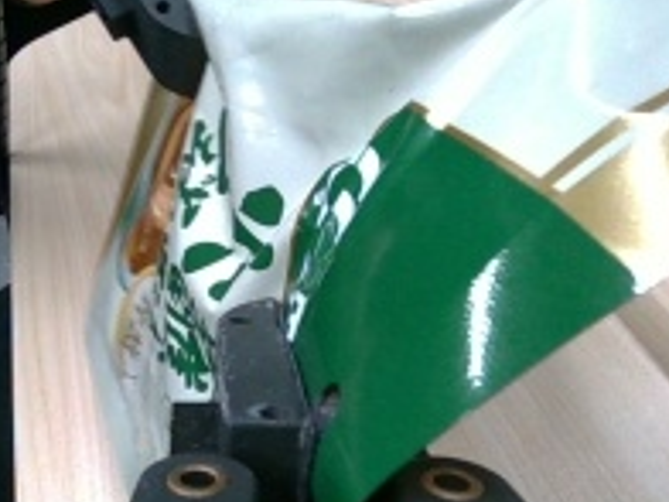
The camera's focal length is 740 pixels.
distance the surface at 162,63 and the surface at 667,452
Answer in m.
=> 0.147 m.
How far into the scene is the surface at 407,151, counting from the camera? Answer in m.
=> 0.082 m.
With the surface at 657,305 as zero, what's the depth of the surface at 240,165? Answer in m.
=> -0.104 m.
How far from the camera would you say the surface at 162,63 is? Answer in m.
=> 0.152 m.
